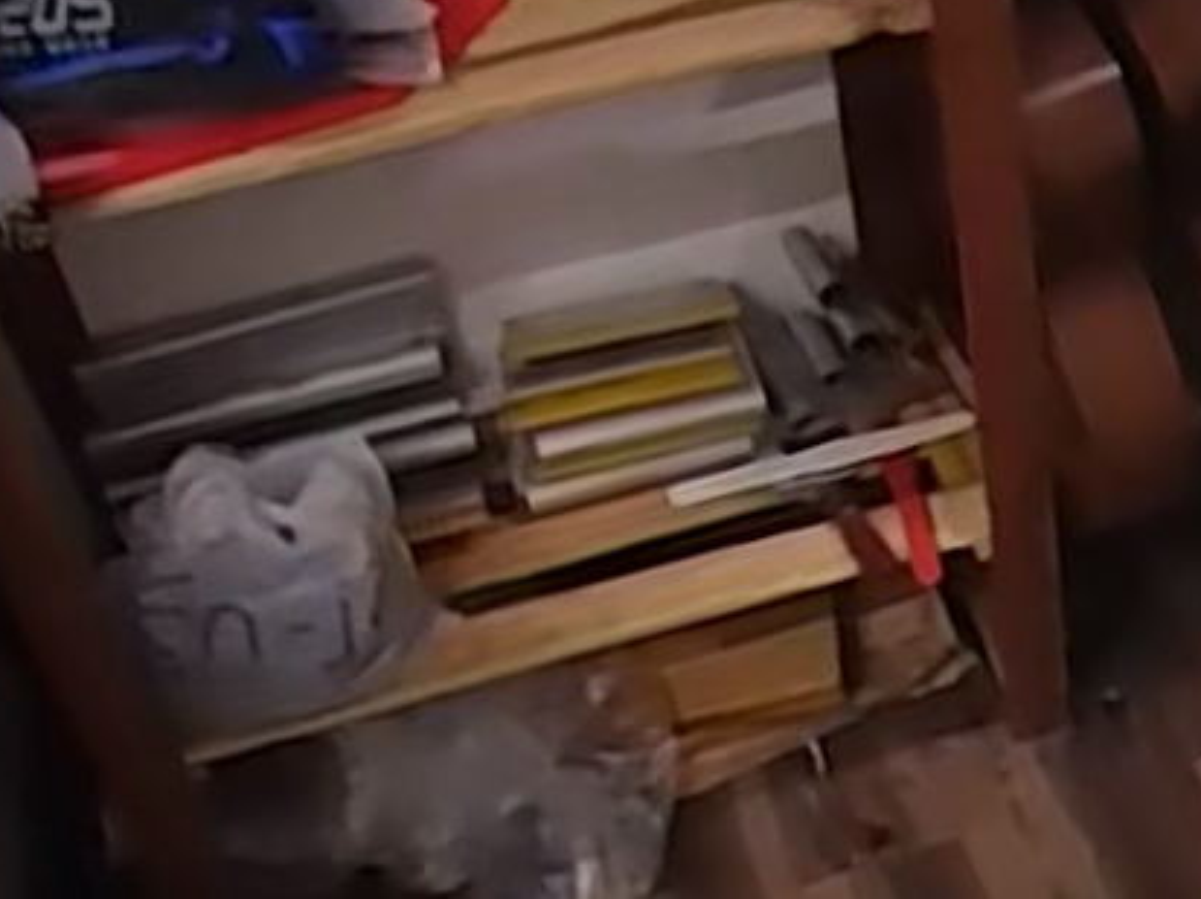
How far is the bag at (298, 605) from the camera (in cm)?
165.1
